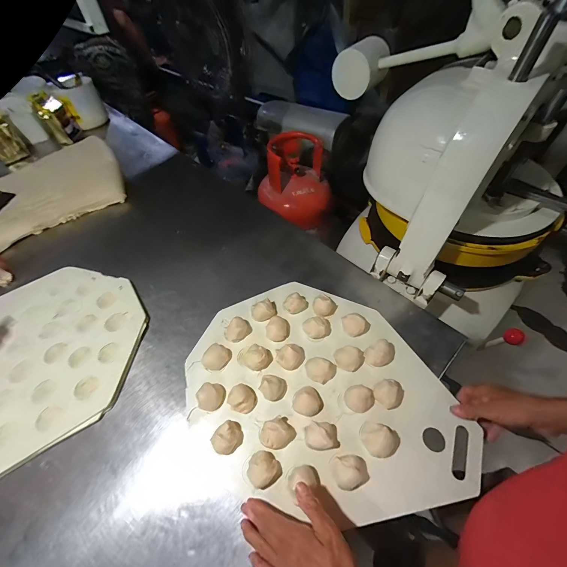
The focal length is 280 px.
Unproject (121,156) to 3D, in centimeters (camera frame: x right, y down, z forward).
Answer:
(-63.8, -50.1, 110.0)

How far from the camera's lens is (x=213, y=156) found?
47.76 inches

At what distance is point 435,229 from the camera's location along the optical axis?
21.18 inches

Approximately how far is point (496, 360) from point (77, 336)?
1.74m

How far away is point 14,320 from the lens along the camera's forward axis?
62.0 cm

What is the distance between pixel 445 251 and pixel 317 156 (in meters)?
0.69

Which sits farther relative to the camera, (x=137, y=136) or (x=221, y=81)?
(x=137, y=136)

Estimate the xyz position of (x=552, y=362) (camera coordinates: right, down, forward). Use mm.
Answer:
(1330, 388, 1376)

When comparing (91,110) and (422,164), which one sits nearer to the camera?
(422,164)

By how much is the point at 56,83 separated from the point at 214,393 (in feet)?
4.67

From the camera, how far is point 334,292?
62.5cm

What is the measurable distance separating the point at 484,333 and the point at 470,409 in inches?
14.92

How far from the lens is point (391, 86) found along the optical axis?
2.432ft

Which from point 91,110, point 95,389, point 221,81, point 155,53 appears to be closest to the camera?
point 95,389

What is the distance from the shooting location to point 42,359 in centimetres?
56.5

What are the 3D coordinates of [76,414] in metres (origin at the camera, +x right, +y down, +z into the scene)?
(-0.373, 0.235, 0.502)

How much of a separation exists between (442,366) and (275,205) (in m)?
0.82

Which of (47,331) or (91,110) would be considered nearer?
(47,331)

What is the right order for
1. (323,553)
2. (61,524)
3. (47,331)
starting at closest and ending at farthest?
(323,553), (61,524), (47,331)

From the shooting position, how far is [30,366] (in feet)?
1.83

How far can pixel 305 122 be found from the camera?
4.063 ft

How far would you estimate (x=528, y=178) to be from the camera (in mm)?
674

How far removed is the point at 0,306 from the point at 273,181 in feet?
2.87
